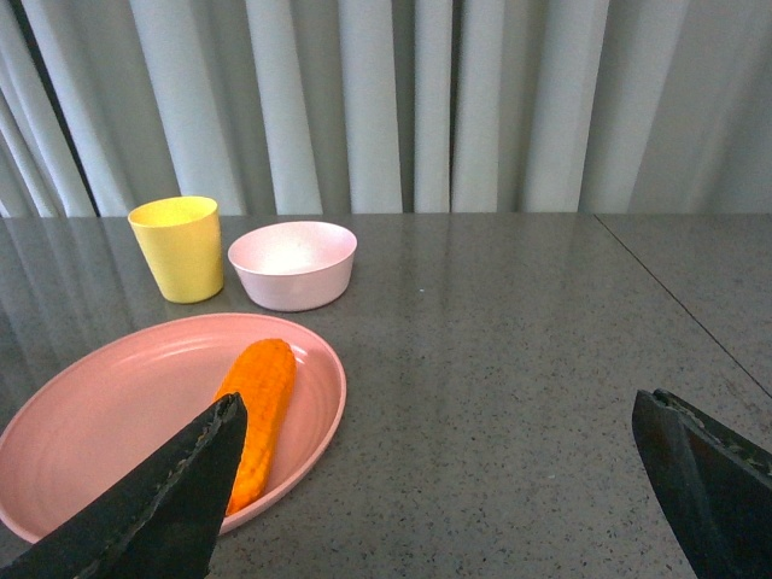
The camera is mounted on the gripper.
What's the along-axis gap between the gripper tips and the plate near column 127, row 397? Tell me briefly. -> Looks like 6.9 inches.
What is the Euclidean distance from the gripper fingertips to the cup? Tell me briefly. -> About 14.3 inches straight-line.
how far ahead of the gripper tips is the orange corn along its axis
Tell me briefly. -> 6.4 inches along the approach axis.
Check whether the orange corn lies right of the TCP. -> no
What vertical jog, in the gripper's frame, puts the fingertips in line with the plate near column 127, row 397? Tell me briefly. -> Shift 6.2 inches down.
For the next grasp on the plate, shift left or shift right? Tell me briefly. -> For the plate, it's left.
